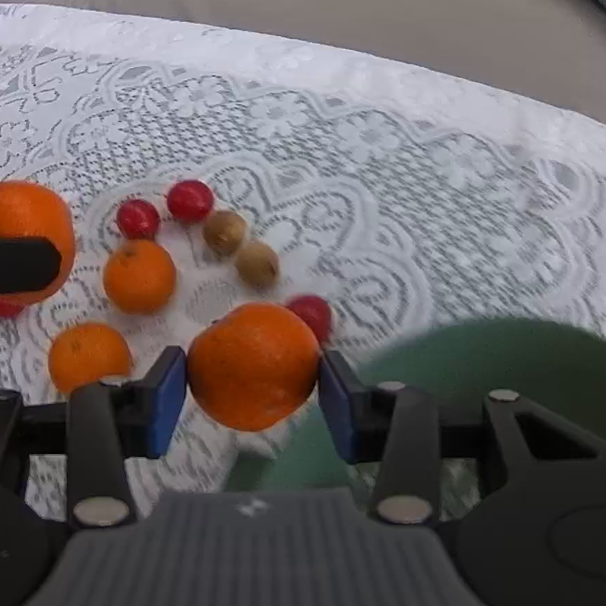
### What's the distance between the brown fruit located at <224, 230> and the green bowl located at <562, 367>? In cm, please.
about 21.0 centimeters

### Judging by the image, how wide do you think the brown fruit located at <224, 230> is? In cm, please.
about 2.7 centimeters

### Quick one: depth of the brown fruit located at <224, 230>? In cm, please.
about 32.3 centimeters

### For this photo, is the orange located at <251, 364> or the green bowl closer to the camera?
the orange

